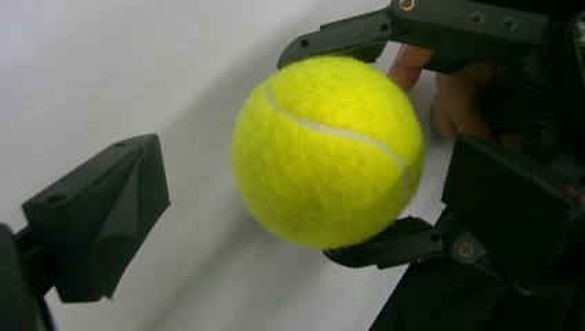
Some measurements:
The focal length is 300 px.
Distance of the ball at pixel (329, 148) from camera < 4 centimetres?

Nope

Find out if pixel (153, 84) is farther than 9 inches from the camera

Nope

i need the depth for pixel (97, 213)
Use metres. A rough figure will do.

0.06 metres

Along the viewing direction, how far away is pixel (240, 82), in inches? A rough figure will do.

6 inches

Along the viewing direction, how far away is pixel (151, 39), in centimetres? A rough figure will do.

15 centimetres

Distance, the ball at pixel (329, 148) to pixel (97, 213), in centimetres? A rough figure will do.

6 centimetres

